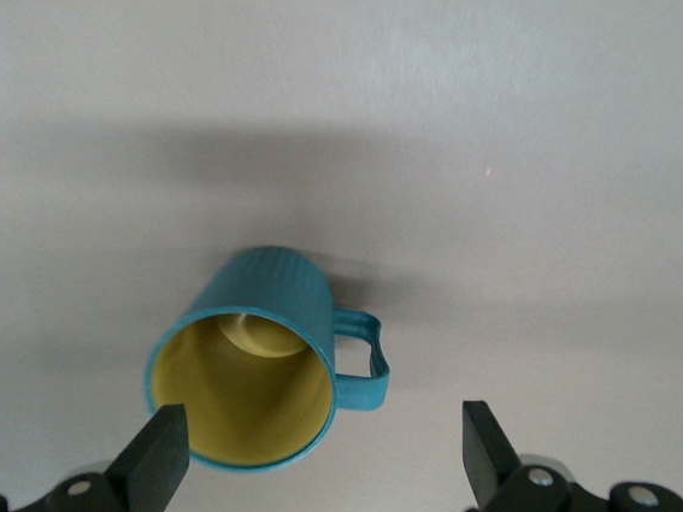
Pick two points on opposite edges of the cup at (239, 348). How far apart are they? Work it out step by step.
Physical size: about 7.9 cm
Edges: (190, 306), (329, 426)
Size in the image = sqrt((329 - 190)^2 + (426 - 306)^2) = 184 px
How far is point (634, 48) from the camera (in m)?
0.243
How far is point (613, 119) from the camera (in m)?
0.254
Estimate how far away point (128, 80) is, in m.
0.245
